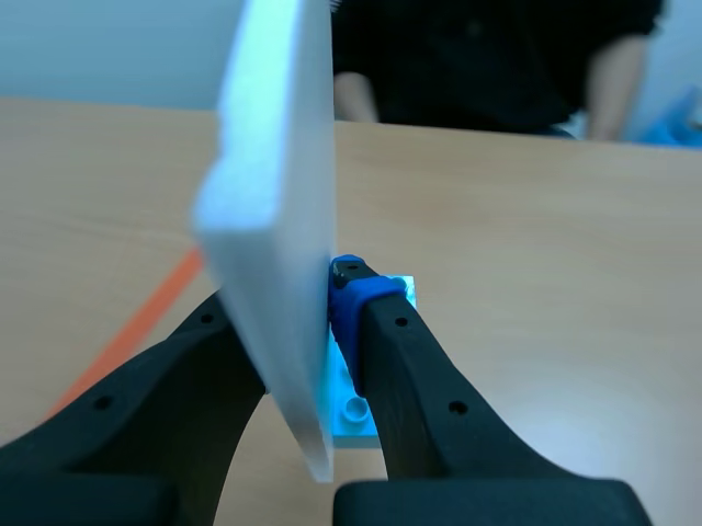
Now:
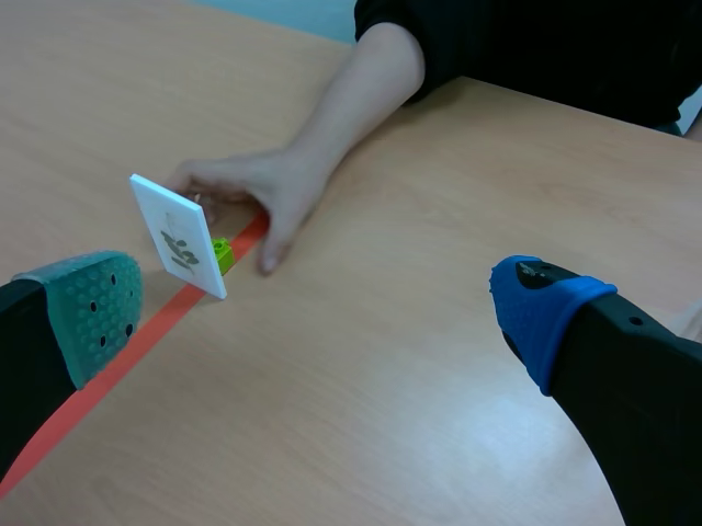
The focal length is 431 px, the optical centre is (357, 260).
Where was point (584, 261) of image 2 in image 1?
[558, 294]
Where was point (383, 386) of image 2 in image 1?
out of view
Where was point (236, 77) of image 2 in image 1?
[87, 167]
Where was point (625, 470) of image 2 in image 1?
on the gripper
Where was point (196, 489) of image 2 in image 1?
out of view
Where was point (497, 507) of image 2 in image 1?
out of view
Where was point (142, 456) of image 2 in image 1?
out of view
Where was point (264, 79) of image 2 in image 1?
[124, 163]
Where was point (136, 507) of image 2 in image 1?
out of view
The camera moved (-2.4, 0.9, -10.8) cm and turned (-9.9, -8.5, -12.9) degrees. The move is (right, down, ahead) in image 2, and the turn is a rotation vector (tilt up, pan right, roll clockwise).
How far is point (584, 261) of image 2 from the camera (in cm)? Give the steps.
Match in image 1: (558, 294)
Lens distortion: small
With the camera's turn undone = (558, 294) rotated by (9.9, 8.5, 12.9) degrees = (634, 275)
Parallax in x = 634 - 584 = 50 px
Pixels from centre = 634 - 357 = 277 px
Depth = (focal length · move right - pixels from centre · move ahead) / parallax = (431 · (-2.4) - 277 · (-10.8)) / 50 = (-1034.4 - (-2991.6)) / 50 = 1957.2 / 50 = 39.1 cm
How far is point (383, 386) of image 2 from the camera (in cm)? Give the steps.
Match in image 1: out of view, so can't triangulate
Depth ≈ 31.5 cm
